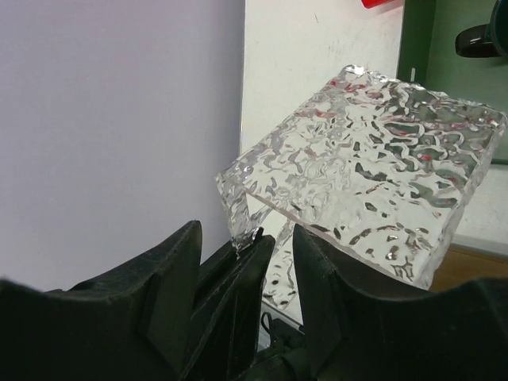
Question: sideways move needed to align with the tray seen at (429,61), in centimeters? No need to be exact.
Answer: The sideways correction needed to align the end effector with the tray seen at (429,61) is 21 centimeters to the right.

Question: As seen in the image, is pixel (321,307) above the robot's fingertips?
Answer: No.

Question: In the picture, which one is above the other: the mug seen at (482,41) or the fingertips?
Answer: In the picture, the mug seen at (482,41) is above the fingertips.

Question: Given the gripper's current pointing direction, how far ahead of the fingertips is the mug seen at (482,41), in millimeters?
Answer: Along where the gripper points, the separation between its tips and the mug seen at (482,41) is 182 millimeters.

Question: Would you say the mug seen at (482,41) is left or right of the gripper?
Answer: With the gripper as reference, the mug seen at (482,41) sits to the right.

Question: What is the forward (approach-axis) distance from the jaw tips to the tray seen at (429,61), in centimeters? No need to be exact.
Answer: The tray seen at (429,61) lies ahead of the gripper tips, along the gripper axis, by 26 centimeters.

